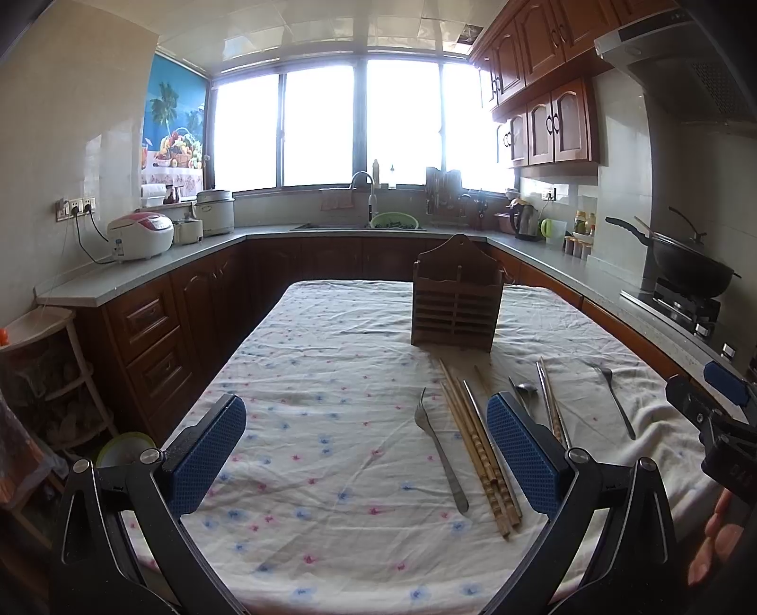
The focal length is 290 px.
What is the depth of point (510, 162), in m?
1.629
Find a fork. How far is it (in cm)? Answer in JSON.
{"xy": [440, 454], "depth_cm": 26.8}
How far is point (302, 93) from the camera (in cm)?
193.1
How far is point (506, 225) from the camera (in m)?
1.805
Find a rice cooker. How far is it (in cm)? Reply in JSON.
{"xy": [140, 235], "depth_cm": 96.9}
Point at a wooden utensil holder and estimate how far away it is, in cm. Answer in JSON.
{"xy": [455, 308], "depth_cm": 45.6}
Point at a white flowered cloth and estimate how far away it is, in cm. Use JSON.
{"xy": [331, 379], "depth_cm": 39.9}
